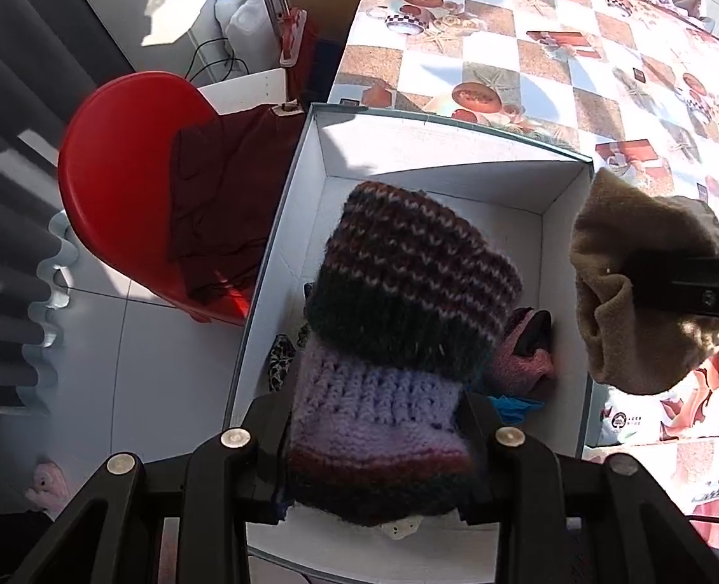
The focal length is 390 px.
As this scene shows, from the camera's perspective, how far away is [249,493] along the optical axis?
6.7 centimetres

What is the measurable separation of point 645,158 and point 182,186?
2.142 ft

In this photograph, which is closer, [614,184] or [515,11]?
[614,184]

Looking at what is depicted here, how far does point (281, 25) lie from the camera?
0.77 meters

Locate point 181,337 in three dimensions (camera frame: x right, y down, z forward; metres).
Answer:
(-0.430, 0.115, 0.875)

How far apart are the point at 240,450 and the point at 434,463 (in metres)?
0.04

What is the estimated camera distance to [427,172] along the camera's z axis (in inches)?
11.85

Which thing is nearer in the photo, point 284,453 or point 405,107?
point 284,453

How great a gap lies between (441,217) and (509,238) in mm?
267

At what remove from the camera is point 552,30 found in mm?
373

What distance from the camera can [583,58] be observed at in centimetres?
36.2

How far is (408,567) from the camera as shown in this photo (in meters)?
0.20

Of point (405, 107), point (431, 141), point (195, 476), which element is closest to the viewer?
point (195, 476)

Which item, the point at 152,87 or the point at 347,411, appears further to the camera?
the point at 152,87

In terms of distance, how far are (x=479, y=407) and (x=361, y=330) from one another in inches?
1.49

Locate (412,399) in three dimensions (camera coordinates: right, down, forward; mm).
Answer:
(10, 21, 74)

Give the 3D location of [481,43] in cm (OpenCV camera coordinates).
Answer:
(13.9, -28.4, 36.8)

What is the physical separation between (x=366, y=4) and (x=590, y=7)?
1.098ft

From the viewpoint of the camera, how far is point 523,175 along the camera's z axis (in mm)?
274

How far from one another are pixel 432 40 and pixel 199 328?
0.78 m

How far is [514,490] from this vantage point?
0.212 feet

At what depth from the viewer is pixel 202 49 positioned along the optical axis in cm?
86.9

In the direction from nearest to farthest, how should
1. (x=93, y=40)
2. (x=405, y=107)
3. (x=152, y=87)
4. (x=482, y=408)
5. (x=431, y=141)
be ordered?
(x=482, y=408)
(x=431, y=141)
(x=405, y=107)
(x=152, y=87)
(x=93, y=40)
